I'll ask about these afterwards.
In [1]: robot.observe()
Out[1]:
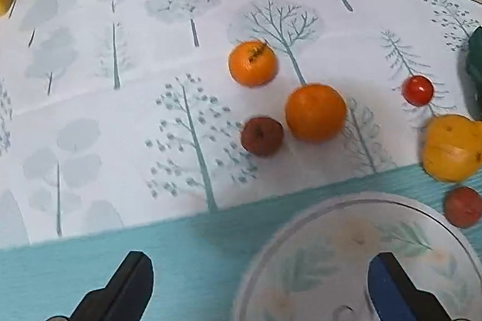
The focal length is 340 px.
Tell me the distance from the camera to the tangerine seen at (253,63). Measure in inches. 10.4 in.
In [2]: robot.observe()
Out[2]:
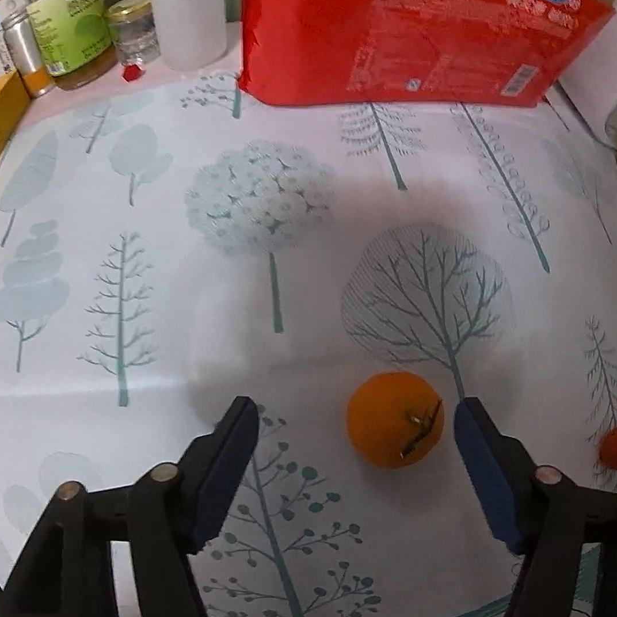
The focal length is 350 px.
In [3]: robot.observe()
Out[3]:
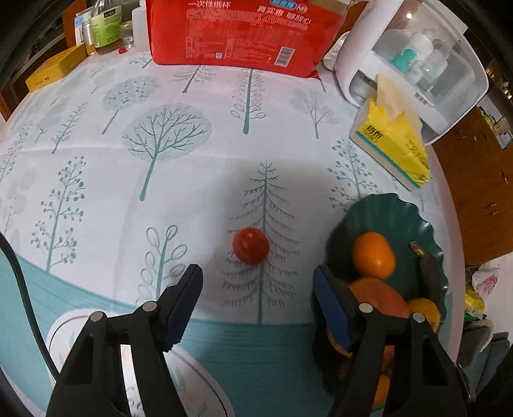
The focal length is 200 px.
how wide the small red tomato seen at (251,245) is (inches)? Probably around 1.0 in.
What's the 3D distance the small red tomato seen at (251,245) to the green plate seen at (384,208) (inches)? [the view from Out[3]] Estimated: 6.1 in.
